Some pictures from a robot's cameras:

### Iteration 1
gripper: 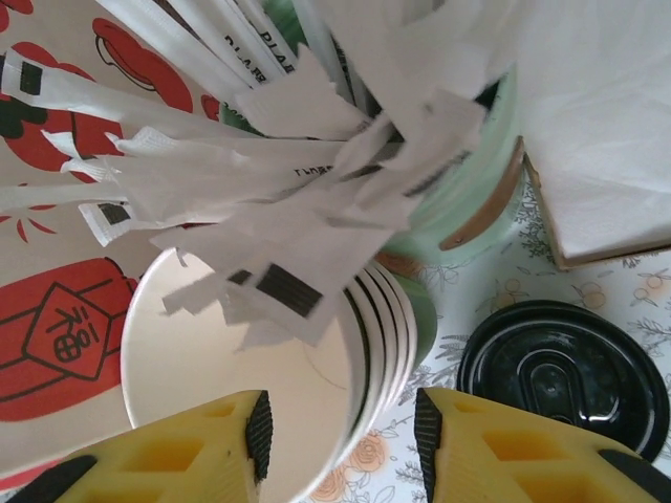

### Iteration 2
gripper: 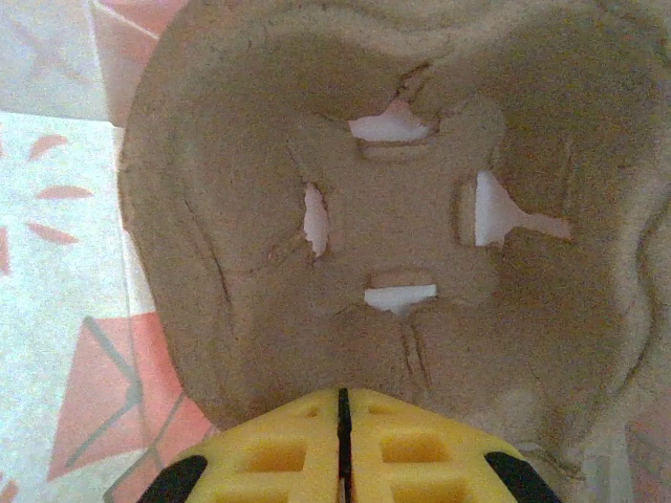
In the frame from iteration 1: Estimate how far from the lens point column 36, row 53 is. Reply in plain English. The depth is 6.0 inches.
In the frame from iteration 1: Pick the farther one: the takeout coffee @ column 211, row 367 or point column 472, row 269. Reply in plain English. The farther one is point column 472, row 269.

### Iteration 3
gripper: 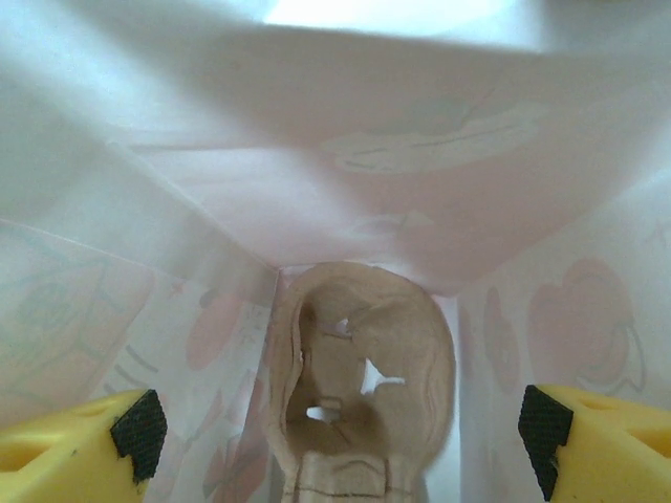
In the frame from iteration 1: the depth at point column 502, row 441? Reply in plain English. The camera is 2.8 inches from point column 502, row 441.
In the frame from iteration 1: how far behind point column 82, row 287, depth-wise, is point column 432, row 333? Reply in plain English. Close to 4.4 inches.

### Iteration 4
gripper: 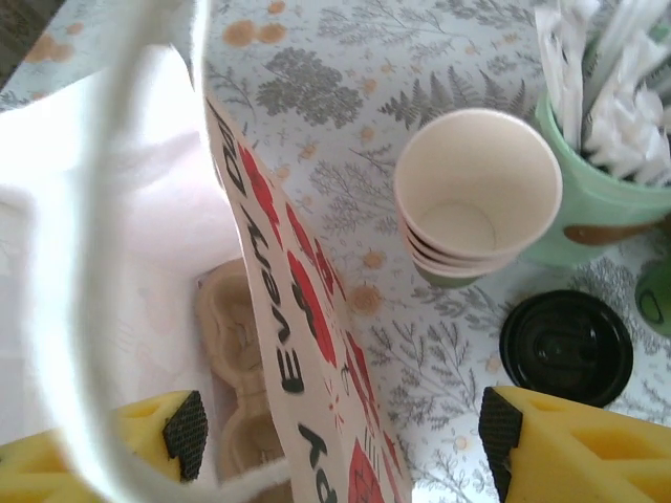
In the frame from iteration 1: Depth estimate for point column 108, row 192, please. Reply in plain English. Close to 4.1 inches.
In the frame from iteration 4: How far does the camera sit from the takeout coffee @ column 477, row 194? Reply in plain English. Somewhere near 11.9 inches.
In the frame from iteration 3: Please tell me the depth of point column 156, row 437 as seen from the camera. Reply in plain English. Its depth is about 3.6 inches.
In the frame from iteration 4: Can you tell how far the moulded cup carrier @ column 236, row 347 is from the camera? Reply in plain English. Depth: 12.5 inches.
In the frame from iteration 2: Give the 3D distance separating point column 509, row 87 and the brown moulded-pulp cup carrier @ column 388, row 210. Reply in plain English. Around 1.7 inches, point to point.
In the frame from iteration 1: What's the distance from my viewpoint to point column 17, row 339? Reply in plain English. I'd say 4.8 inches.
